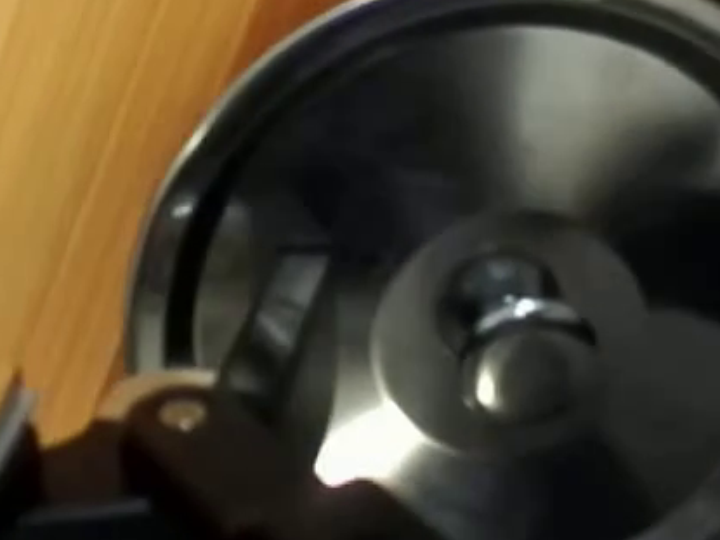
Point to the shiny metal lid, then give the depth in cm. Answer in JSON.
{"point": [500, 131], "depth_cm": 16.8}
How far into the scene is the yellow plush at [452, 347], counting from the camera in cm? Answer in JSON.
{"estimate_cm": null}
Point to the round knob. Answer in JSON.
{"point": [528, 367]}
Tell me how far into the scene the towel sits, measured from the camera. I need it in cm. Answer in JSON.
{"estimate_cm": null}
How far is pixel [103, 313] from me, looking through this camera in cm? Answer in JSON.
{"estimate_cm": 19.6}
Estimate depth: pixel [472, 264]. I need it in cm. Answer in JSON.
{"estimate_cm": 17.5}
